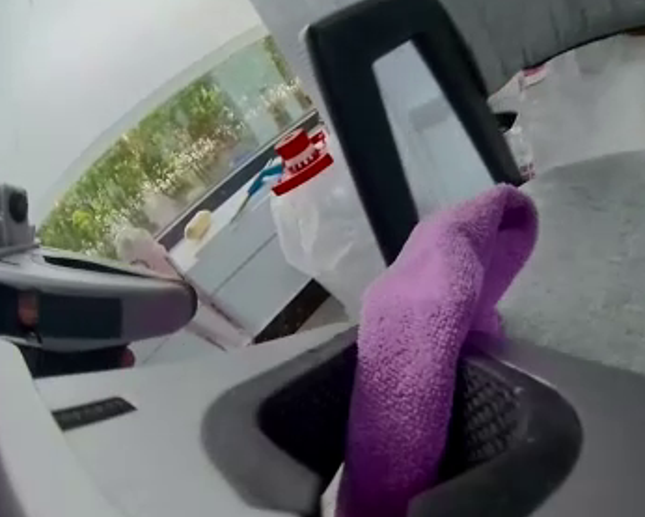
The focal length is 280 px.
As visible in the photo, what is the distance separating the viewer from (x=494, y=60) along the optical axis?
0.17 m

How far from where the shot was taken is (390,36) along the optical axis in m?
0.14

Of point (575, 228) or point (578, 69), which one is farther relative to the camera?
point (578, 69)

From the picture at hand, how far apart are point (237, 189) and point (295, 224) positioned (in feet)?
1.96

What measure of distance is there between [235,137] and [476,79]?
103.6cm

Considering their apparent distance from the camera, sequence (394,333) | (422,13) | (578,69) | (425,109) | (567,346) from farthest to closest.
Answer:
(578,69)
(425,109)
(422,13)
(567,346)
(394,333)

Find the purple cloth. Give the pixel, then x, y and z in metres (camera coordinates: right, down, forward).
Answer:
[427,321], at (0.030, 0.020, 0.080)

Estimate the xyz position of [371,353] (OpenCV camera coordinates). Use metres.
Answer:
(0.014, 0.030, 0.088)

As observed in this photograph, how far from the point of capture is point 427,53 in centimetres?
16.1

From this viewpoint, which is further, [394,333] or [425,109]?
[425,109]

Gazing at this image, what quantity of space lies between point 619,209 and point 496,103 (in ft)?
2.90

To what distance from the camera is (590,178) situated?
0.16 meters

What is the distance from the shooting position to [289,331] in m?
0.97

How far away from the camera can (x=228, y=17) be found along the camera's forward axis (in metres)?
0.80

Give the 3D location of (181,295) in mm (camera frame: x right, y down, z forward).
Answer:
(-76, 22, 156)

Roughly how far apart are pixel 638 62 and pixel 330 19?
5.707 ft

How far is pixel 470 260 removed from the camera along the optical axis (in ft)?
0.29

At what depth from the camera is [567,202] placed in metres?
0.17
